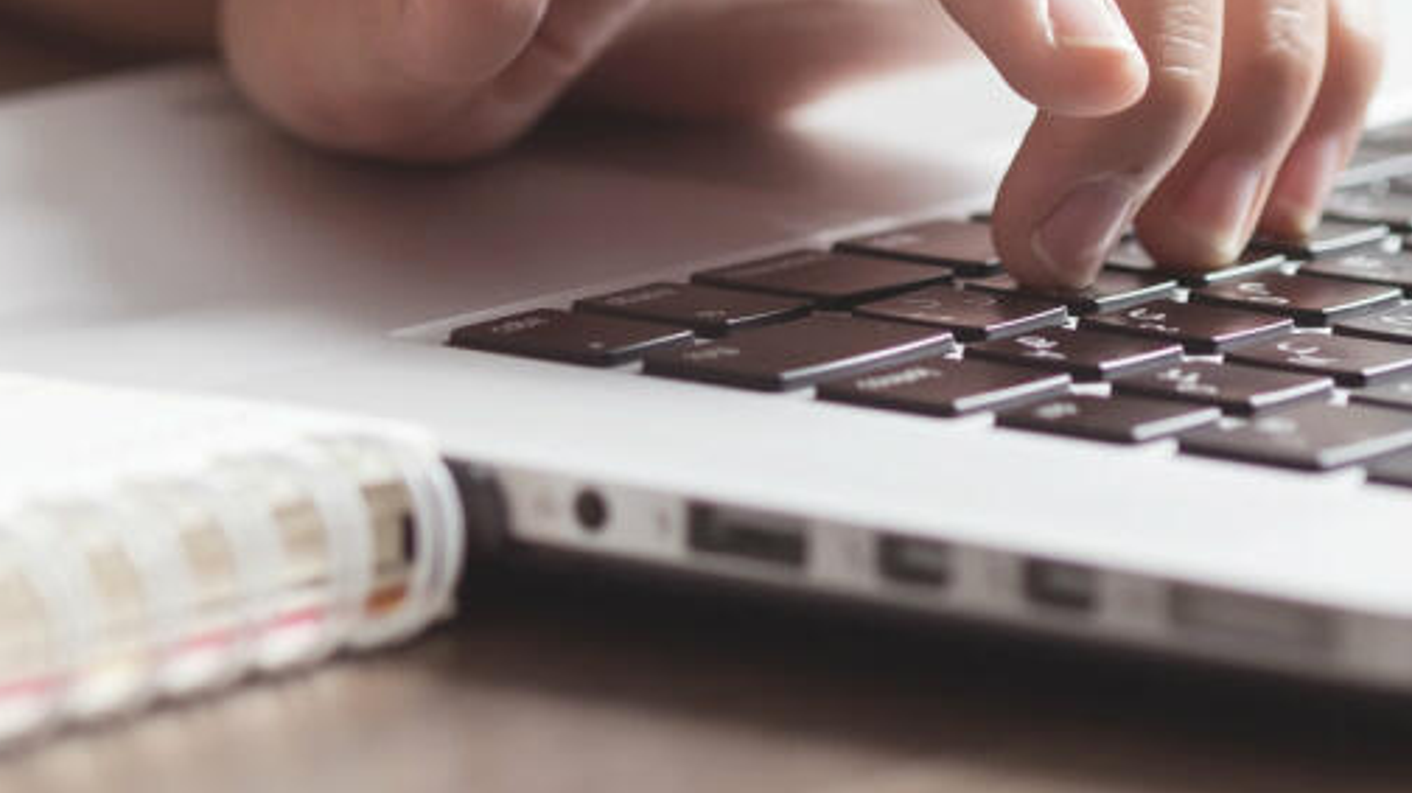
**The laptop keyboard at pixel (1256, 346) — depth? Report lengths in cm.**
about 51.9 cm

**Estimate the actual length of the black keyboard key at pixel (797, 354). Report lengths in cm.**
about 3.0 cm

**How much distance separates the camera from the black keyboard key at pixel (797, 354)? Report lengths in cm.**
about 51.6 cm

